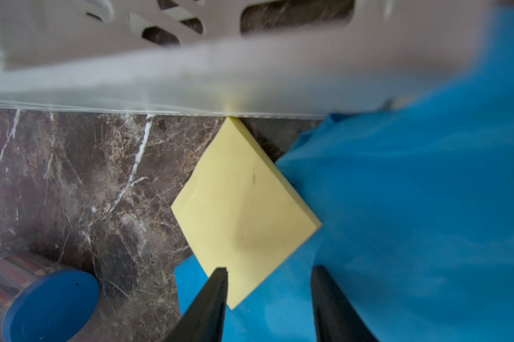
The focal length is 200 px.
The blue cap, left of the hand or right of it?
left

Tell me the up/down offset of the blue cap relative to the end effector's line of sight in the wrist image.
down: 11.8 cm

